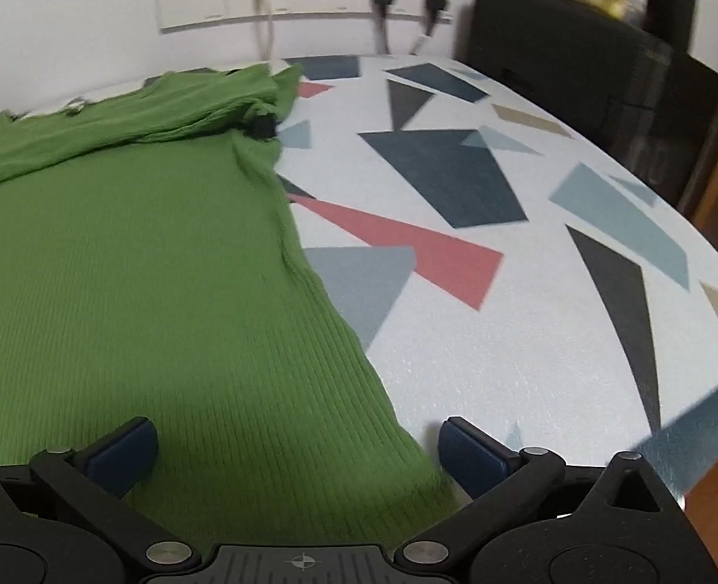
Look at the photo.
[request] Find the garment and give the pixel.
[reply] (85, 276)
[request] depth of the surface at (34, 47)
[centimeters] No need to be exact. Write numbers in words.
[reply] Thirty-nine centimetres
